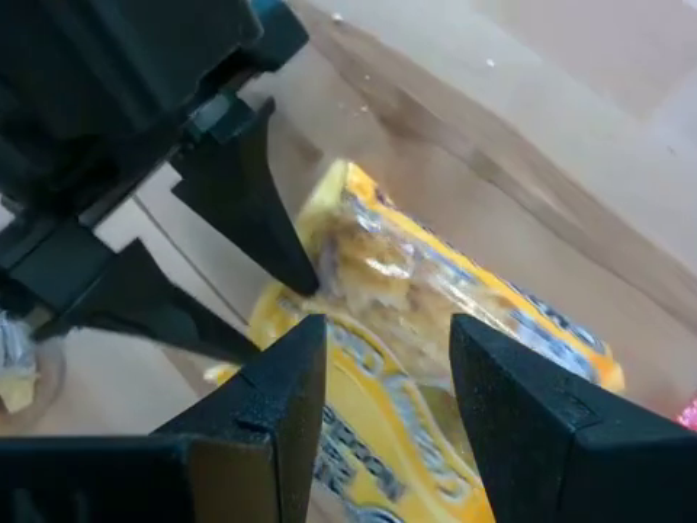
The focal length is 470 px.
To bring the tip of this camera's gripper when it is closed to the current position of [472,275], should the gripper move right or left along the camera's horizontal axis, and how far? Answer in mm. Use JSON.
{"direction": "right", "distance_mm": 29}

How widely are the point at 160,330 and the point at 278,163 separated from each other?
0.11 metres

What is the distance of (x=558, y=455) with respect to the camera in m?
0.06

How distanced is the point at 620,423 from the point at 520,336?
8.7 cm

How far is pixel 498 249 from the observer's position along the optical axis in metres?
0.19

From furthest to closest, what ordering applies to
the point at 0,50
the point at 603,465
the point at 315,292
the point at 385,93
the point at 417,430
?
the point at 385,93
the point at 315,292
the point at 417,430
the point at 0,50
the point at 603,465

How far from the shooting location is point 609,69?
0.587 feet

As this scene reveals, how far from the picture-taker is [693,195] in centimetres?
16.7

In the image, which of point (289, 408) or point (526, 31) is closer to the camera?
point (289, 408)

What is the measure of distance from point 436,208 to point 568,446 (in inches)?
5.73

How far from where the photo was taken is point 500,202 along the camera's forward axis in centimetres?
19.0

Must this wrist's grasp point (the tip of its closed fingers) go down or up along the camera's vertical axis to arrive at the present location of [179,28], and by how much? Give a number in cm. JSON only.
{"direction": "up", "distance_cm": 6.9}

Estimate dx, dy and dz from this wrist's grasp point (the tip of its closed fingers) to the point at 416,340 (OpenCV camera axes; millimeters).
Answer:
(11, 8, 50)

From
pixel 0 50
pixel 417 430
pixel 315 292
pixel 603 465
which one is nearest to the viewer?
pixel 603 465

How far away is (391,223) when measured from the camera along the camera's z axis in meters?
0.17

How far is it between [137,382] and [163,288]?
130 millimetres

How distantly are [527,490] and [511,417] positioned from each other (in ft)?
0.04

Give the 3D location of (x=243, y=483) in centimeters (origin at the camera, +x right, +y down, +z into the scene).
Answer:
(-1.0, 2.0, 4.3)

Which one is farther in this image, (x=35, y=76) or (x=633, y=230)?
(x=633, y=230)

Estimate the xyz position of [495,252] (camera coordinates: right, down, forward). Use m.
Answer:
(0.060, -0.004, 0.190)

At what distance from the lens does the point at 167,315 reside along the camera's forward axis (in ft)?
0.48

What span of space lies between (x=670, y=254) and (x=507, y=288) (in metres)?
0.07

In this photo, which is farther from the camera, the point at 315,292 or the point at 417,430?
the point at 315,292

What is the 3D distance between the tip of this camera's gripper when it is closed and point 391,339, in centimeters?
5.4

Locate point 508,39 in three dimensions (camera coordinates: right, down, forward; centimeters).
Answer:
(6.6, -9.1, 19.3)

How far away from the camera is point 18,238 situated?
12.4 cm

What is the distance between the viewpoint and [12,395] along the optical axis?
0.26 meters
